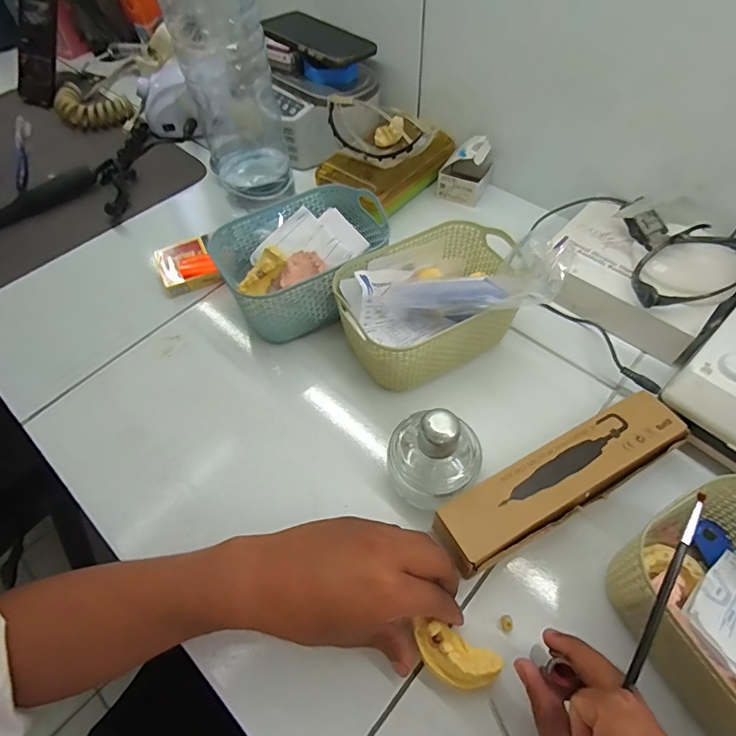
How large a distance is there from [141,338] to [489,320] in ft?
1.201

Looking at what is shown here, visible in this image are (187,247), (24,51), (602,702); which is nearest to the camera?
(602,702)

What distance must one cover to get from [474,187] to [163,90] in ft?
1.596

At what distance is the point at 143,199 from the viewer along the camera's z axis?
2.042 feet

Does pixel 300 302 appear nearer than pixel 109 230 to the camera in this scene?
Yes

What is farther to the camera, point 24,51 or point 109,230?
point 24,51

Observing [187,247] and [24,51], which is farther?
[24,51]

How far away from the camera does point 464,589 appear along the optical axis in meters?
0.344

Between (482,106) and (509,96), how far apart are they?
0.062m

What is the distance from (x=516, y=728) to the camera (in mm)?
294

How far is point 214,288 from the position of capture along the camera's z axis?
52.6 cm

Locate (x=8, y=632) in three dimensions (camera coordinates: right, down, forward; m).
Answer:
(-0.230, 0.170, 0.292)

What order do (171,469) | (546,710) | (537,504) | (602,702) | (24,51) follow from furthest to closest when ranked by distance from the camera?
(24,51)
(171,469)
(537,504)
(546,710)
(602,702)

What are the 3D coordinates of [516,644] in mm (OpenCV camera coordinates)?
(105, 195, 321)

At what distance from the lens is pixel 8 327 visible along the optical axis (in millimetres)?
516

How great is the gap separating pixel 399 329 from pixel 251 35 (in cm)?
30.5

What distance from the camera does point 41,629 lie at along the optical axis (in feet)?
0.962

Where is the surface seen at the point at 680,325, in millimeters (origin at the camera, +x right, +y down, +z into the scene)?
(291, -40, 423)

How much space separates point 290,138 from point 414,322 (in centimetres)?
34.9

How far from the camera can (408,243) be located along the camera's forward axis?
44.9 centimetres

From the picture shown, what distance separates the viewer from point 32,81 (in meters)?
0.800

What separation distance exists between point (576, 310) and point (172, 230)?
1.698 ft

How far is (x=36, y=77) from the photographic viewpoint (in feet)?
2.650
